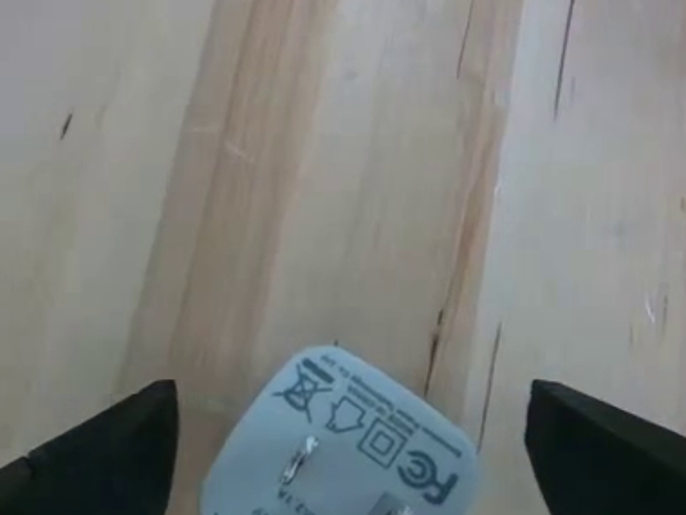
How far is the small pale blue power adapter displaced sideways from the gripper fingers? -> My estimate is 0.006m left.
